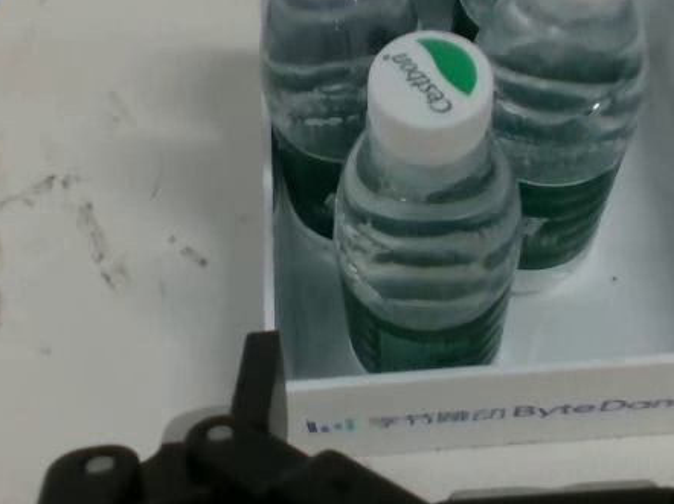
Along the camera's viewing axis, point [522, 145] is 31 cm out.
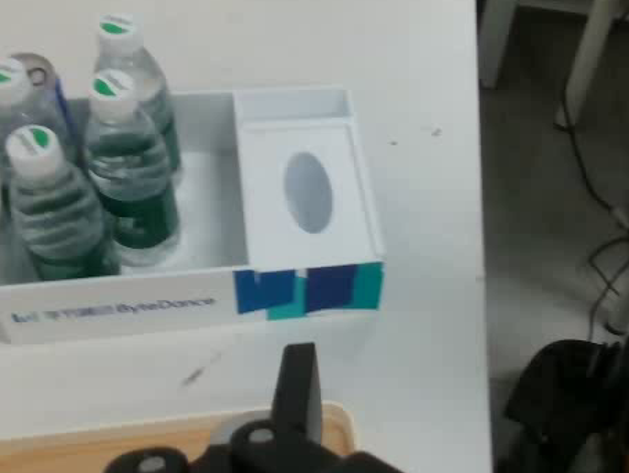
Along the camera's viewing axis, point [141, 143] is 63 cm out.
